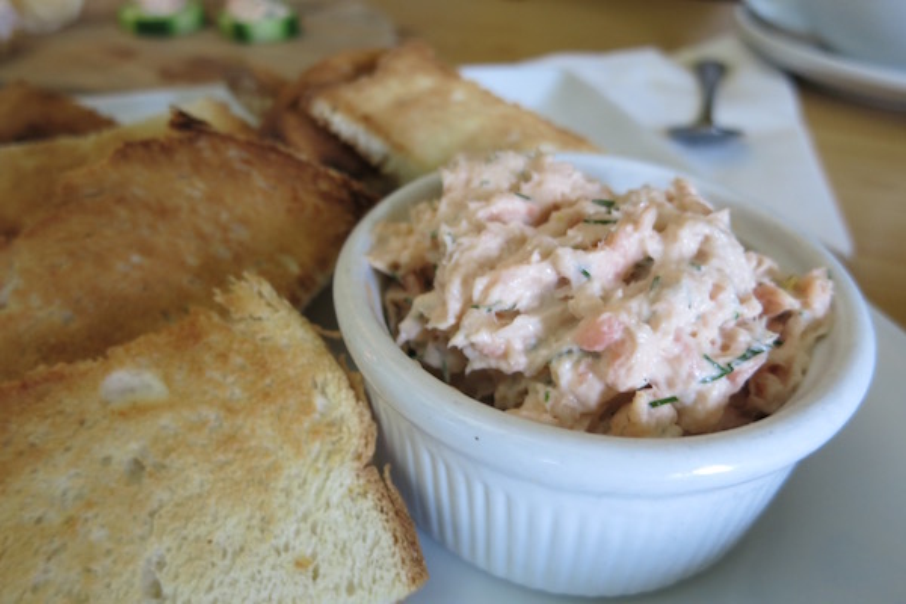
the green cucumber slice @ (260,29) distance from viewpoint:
0.43 m
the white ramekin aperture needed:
0.08 m
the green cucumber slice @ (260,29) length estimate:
0.03 m
